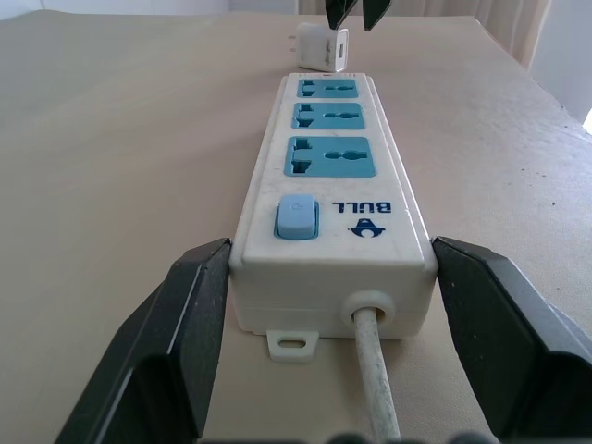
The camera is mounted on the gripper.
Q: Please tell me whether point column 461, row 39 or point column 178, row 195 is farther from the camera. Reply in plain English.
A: My answer is point column 461, row 39.
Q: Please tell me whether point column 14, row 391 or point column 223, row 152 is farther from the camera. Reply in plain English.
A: My answer is point column 223, row 152.
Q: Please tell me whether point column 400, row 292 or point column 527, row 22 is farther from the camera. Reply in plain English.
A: My answer is point column 527, row 22.
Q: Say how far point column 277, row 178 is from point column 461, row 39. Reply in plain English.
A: About 43.7 centimeters apart.
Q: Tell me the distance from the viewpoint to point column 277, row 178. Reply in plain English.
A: It's about 13.2 centimeters away.
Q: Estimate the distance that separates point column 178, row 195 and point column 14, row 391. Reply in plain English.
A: The distance is about 10.2 centimeters.
